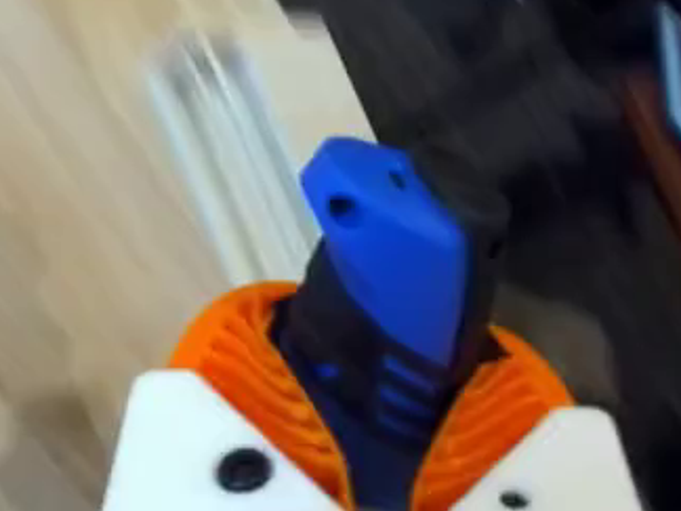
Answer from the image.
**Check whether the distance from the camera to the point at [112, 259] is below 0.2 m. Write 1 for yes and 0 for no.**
0

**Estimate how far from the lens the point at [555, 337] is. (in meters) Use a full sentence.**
In this image, the depth of the point at [555, 337] is roughly 2.120 m.

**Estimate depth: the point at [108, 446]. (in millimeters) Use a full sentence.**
Looking through the camera, the point at [108, 446] is about 361 mm away.

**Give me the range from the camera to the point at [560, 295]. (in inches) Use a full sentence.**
In this image, the depth of the point at [560, 295] is roughly 94.6 in.

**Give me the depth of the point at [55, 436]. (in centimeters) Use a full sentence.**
The point at [55, 436] is at a depth of 34.7 cm.

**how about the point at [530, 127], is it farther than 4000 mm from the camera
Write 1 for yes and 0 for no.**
0

